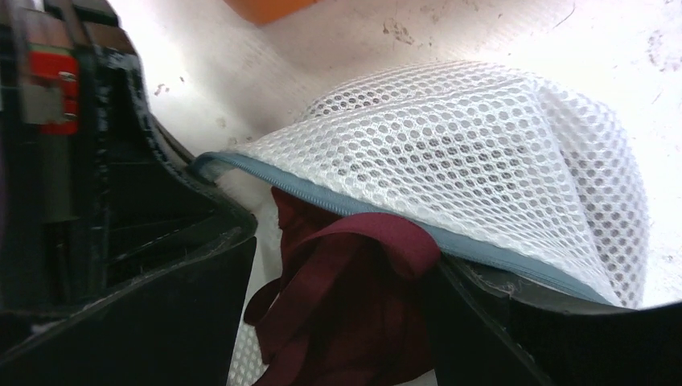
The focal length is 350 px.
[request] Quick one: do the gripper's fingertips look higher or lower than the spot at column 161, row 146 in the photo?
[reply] lower
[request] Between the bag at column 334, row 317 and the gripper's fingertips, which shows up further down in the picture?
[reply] the bag at column 334, row 317
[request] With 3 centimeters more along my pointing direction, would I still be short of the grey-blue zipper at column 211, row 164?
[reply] no
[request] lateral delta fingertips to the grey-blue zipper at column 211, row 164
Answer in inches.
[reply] left: 2 inches
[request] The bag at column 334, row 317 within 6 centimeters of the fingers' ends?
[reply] yes
